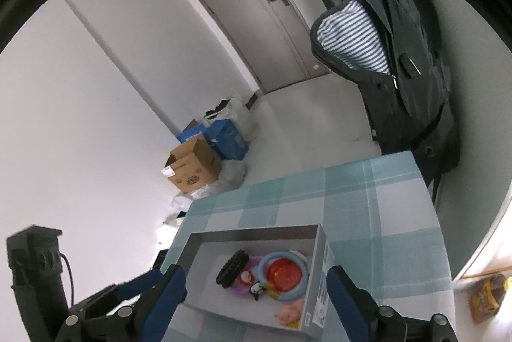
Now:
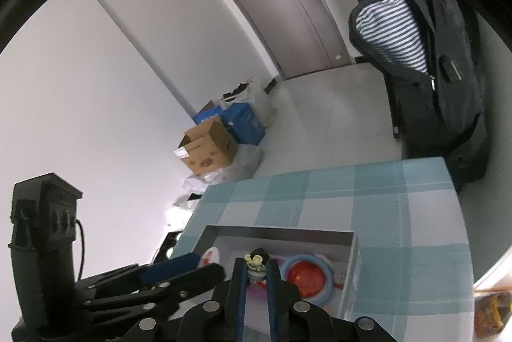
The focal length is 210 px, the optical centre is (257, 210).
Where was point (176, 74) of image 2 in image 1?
[159, 94]
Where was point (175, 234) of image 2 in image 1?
[166, 251]
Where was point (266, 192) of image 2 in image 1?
[246, 201]
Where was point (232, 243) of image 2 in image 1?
[215, 249]
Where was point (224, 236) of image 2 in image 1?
[208, 242]
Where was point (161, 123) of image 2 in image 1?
[147, 143]
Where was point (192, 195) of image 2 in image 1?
[181, 212]
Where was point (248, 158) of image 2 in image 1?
[232, 173]
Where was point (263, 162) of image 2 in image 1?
[248, 176]
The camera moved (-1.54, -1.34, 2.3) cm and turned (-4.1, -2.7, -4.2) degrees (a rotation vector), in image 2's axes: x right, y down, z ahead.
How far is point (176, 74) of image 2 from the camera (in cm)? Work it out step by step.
In image 1: (159, 94)
Lens distortion: too large to triangulate
Depth by eye ≈ 108.9 cm
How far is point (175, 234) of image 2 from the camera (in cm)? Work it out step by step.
In image 1: (166, 251)
Lens distortion: too large to triangulate
Depth by eye ≈ 106.5 cm
